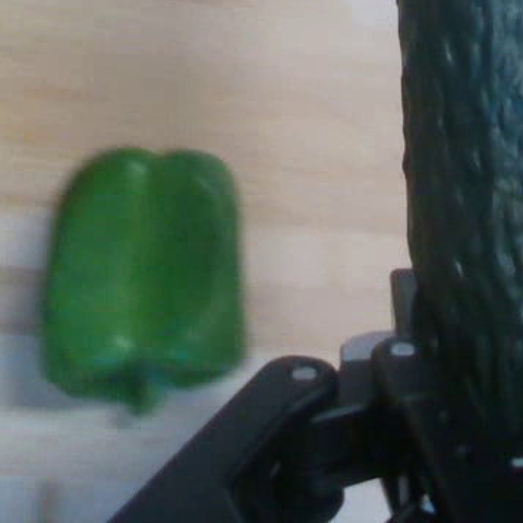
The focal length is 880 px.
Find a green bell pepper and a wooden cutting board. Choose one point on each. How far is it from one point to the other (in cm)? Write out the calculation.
Green bell pepper: pixel (147, 268), depth ≈ 27.5 cm
Wooden cutting board: pixel (298, 12), depth ≈ 37.5 cm
Difference across the image ≈ 10.7 cm
Depth difference = 37.5 − 27.5 = 10.0 cm
Straight-line distance = √(difference across the image² + depth difference²) = √(10.7² + 10.0²) = 14.6 cm
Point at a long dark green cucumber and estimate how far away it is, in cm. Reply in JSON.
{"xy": [485, 113], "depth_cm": 14.8}
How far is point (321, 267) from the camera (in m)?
0.343
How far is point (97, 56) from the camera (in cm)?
35.5
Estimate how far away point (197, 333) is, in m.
0.271
